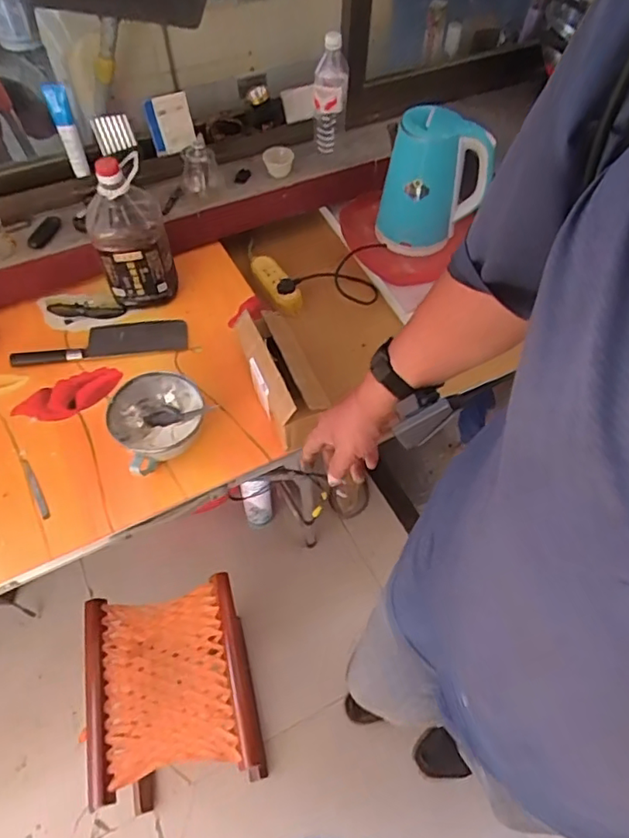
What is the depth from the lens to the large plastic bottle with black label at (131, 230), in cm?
103.7
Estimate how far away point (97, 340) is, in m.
1.048
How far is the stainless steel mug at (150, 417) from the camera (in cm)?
90.7
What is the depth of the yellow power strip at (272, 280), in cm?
114.9
